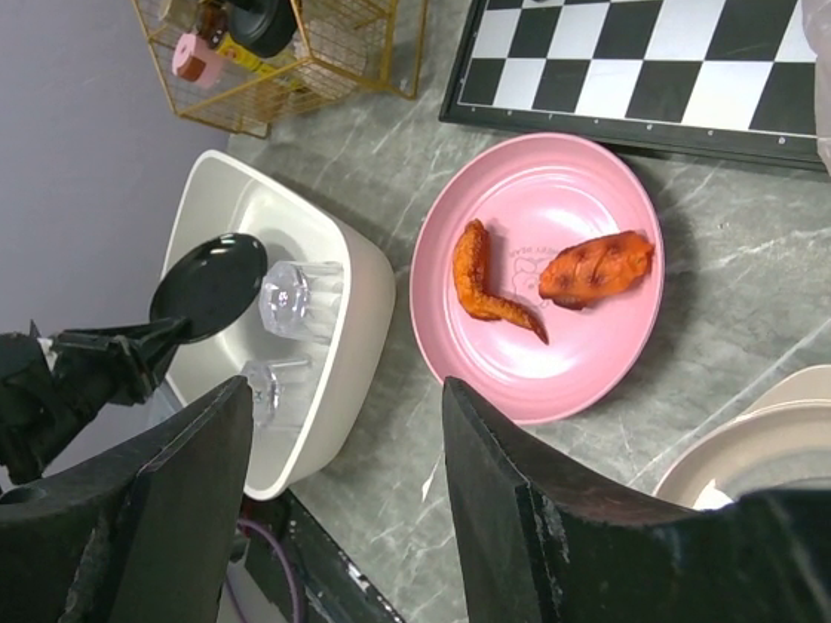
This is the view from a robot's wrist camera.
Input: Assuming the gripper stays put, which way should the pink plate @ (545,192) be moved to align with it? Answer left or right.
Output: left
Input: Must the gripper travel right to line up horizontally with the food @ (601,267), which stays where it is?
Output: yes
